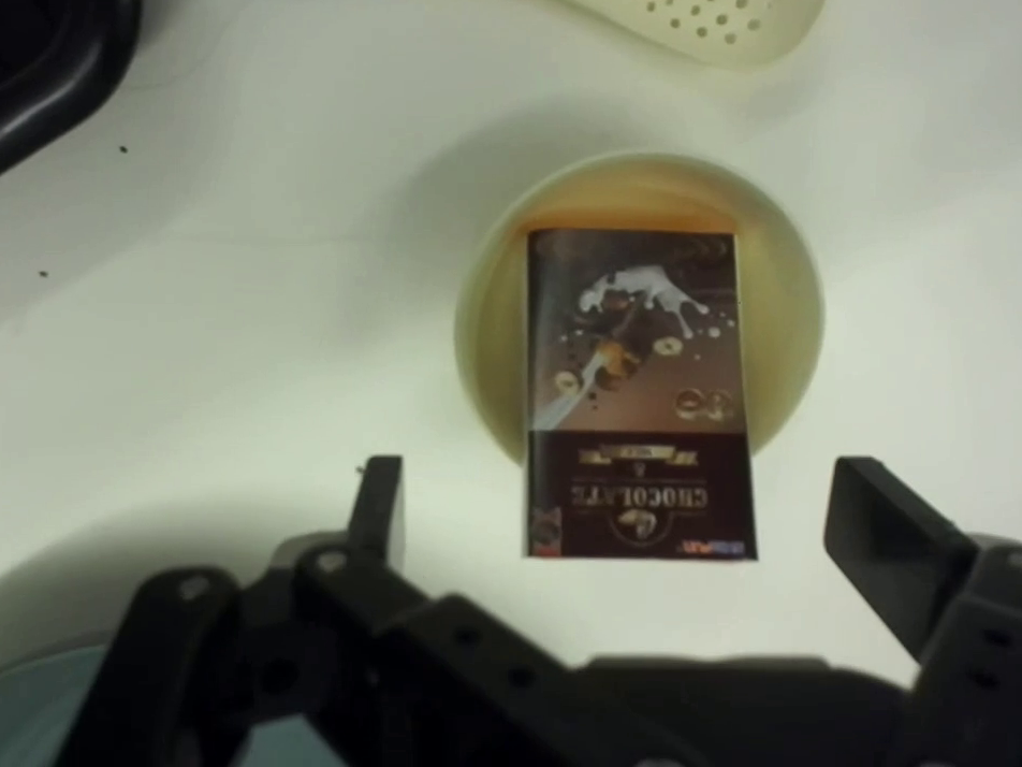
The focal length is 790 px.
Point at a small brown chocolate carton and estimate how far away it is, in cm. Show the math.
Pixel: (641, 475)
Edge pixels: (641, 231), (641, 556)
Size in pixels = 556 - 231 = 325 px
Actual size ~ 6.9 cm
Depth = focal length * actual size / size in pixels = 790 * 6.9 / 325 = 16.8 cm
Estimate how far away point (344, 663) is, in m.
0.109
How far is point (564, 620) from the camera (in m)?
0.243
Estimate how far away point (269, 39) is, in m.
0.188
